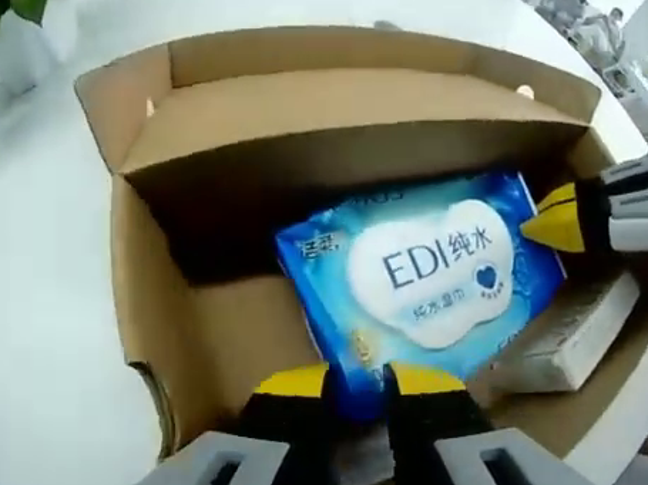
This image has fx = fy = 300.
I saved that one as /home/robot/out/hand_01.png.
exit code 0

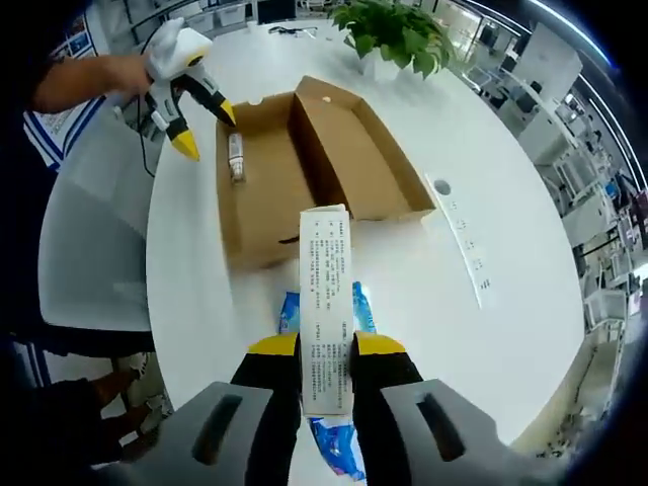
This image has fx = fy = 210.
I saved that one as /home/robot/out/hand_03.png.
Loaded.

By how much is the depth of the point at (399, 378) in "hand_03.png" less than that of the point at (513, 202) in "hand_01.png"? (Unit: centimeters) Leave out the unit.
10.7
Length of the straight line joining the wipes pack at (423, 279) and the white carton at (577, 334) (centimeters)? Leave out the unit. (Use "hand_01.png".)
9.4
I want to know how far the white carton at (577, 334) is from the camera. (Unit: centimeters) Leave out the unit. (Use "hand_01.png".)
11.1
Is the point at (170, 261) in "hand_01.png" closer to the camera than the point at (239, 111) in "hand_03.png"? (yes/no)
Yes.
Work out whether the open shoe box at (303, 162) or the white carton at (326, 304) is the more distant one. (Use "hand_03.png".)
open shoe box
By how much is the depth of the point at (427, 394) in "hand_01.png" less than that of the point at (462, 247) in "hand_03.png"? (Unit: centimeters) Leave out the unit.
25.5
